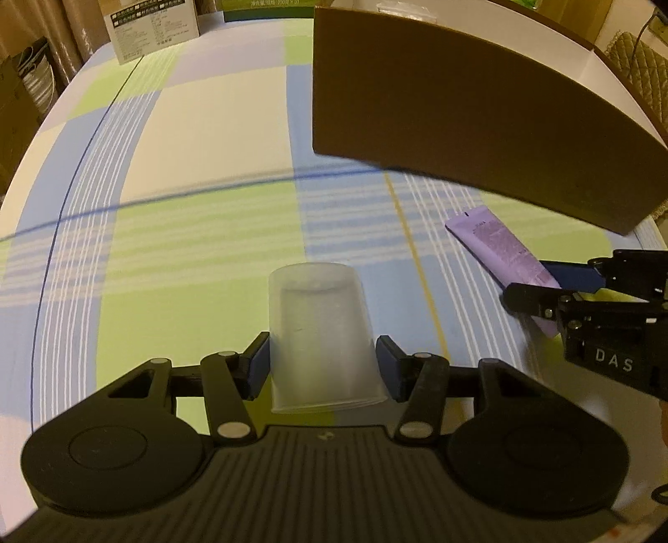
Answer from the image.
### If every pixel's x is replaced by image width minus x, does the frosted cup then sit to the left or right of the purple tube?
right

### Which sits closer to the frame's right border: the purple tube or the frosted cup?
the purple tube

